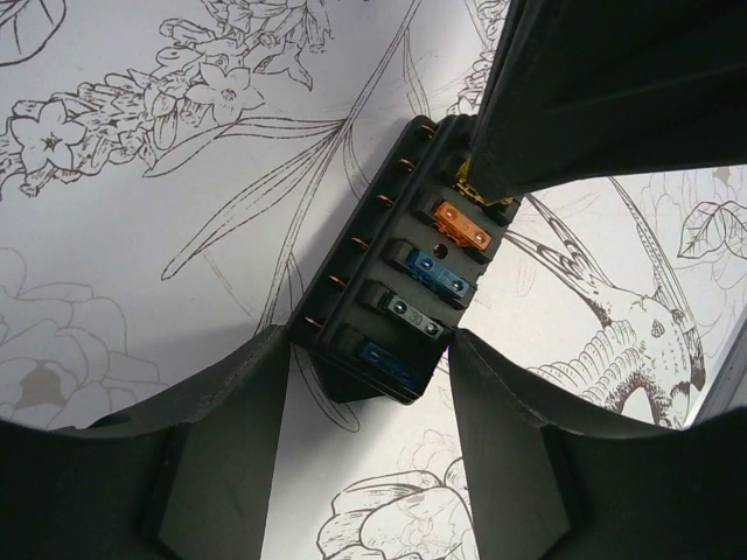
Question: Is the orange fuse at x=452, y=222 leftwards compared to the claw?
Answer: no

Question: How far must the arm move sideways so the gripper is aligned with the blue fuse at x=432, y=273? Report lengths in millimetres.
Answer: right 24 millimetres

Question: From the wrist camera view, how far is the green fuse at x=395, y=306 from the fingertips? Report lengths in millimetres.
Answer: around 20 millimetres

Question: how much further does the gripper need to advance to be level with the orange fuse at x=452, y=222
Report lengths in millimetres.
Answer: around 24 millimetres

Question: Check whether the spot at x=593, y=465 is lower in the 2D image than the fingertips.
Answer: yes

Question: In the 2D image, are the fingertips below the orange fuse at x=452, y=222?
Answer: yes

